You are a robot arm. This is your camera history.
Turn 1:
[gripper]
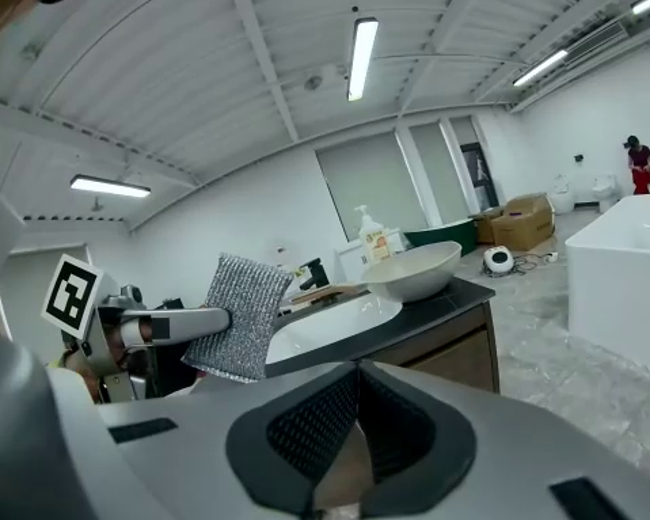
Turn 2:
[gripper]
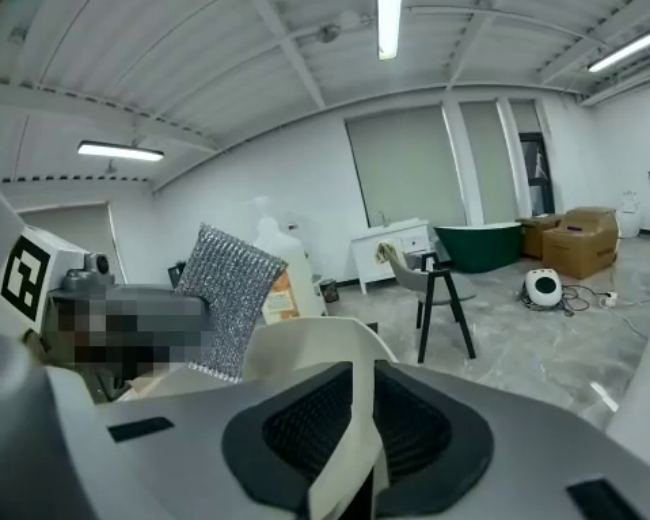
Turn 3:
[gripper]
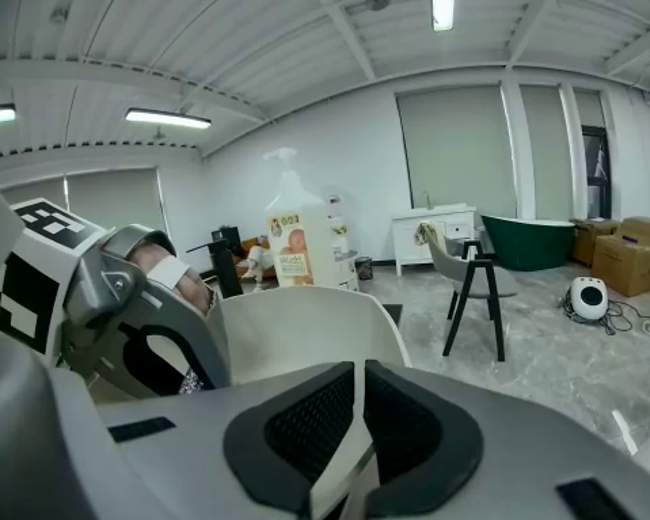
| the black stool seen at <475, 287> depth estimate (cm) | 89 |
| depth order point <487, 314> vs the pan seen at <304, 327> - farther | point <487, 314> |
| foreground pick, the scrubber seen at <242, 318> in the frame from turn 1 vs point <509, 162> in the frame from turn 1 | scrubber seen at <242, 318> in the frame from turn 1 |
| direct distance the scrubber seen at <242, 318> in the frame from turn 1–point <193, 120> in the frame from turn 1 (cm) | 285 |
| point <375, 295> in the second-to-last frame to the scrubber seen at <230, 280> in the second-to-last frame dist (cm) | 241 |
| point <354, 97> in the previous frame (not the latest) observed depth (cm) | 241 |
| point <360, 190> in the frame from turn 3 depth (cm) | 284 |
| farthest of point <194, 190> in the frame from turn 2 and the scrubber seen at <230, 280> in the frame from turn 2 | point <194, 190> in the frame from turn 2 |
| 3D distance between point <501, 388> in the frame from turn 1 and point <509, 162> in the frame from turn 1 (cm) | 464 |
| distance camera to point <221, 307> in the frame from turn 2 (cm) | 18 |
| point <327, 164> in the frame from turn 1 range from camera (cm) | 340 |
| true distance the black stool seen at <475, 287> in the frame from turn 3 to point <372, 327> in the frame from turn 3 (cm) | 101 |
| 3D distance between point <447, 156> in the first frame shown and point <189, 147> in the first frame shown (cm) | 433 |
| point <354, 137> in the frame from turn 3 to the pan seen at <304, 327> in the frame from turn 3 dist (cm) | 306 |
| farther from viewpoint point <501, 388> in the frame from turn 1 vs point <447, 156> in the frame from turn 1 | point <447, 156> in the frame from turn 1 |
